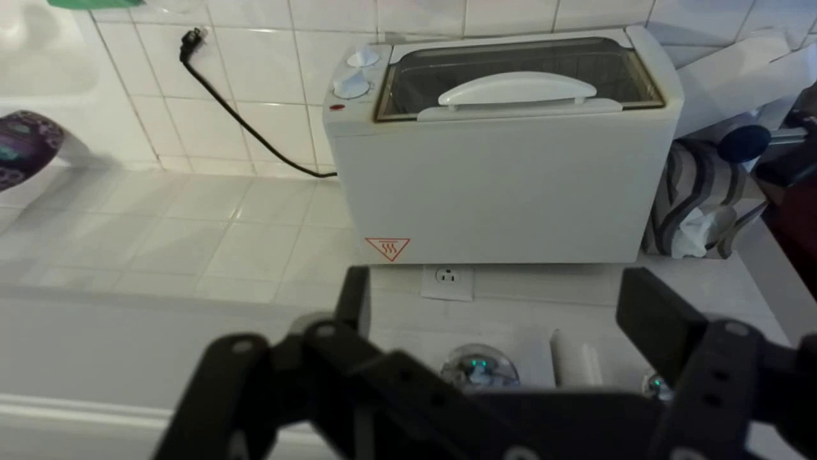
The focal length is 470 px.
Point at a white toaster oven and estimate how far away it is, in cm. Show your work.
Location: (505, 186)
Endpoints: (335, 163), (670, 142)
Span in the image = √((670 − 335)² + (163 − 142)²) = 336 px
Actual span ≈ 34.6 cm
Depth = focal length × actual span ÷ span in the image = 470 × 34.6 ÷ 336 = 48.4 cm
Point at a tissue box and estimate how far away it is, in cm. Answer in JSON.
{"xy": [709, 205], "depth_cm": 61.0}
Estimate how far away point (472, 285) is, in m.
0.644
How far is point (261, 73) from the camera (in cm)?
67.7
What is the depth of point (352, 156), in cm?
50.9
